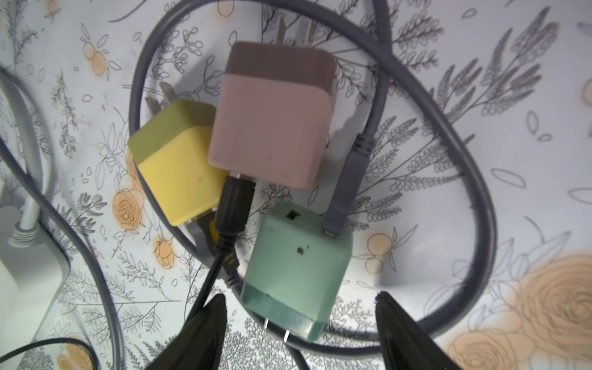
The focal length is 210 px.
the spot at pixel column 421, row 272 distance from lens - 9.8 cm
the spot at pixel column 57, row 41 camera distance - 13.6 cm
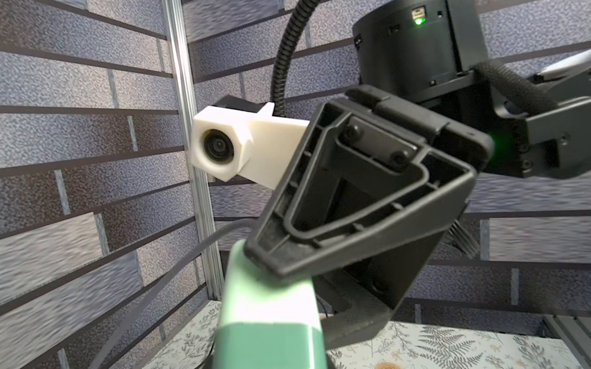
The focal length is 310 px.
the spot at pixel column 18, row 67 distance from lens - 42.9 cm
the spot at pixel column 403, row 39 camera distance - 18.9 cm
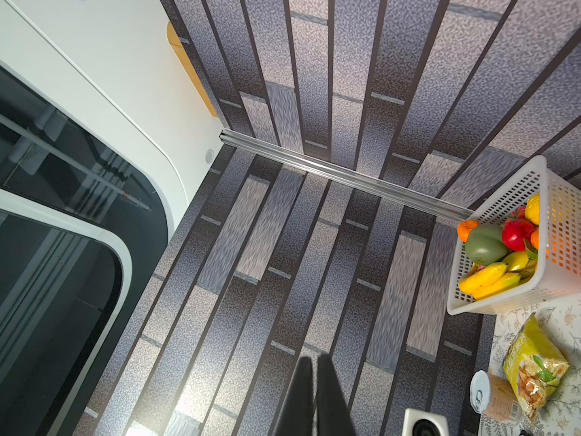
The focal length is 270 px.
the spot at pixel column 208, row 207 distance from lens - 91.7 cm
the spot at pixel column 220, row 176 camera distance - 95.2 cm
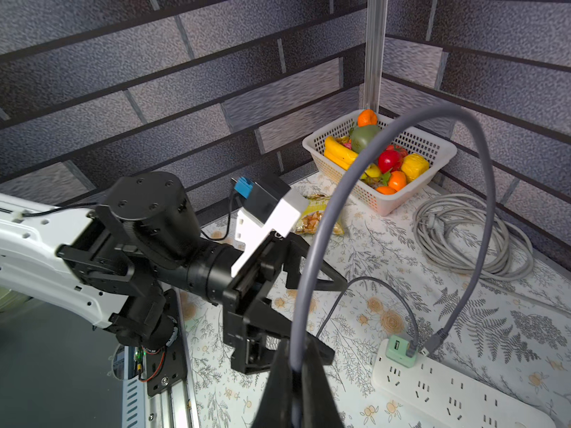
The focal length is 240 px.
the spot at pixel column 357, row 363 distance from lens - 42.0 cm
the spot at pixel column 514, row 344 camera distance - 39.1 cm
